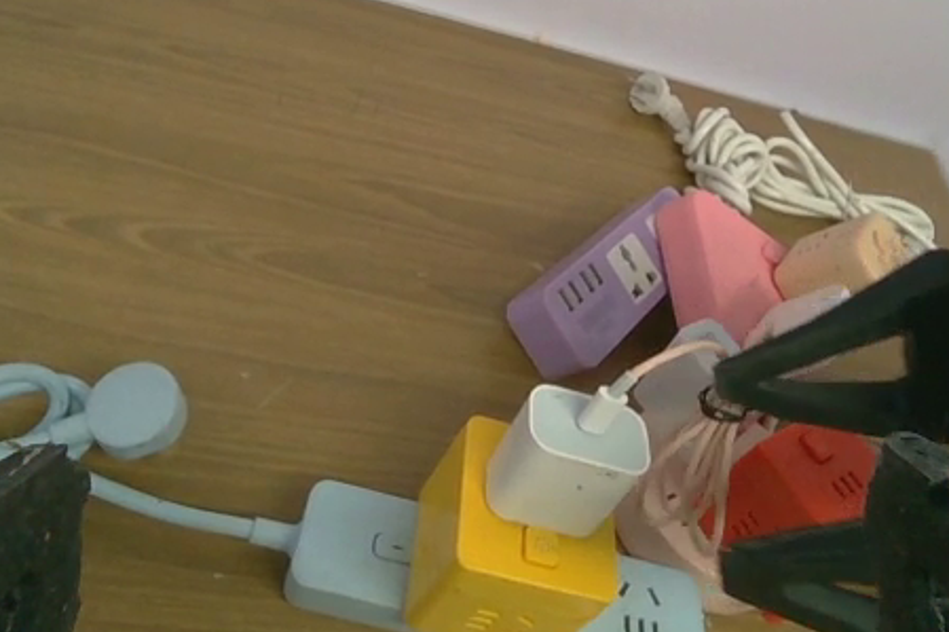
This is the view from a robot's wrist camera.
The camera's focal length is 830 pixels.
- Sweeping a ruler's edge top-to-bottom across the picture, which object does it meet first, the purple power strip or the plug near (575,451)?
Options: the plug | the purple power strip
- the purple power strip
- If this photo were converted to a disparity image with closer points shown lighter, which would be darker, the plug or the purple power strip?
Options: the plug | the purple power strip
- the purple power strip
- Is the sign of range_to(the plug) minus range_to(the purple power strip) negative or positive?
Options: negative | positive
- negative
